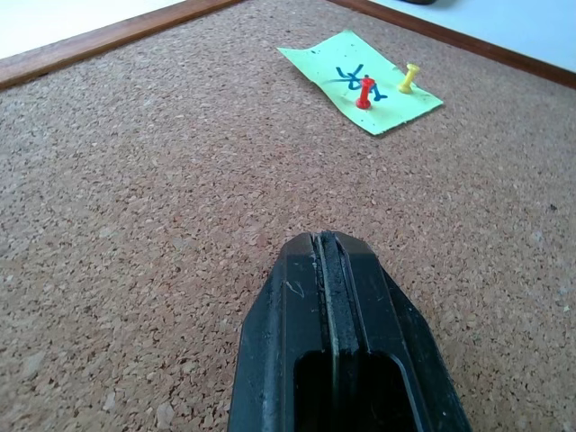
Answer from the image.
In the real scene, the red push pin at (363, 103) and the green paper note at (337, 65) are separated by 4 cm, point to point.
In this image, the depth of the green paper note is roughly 19 cm.
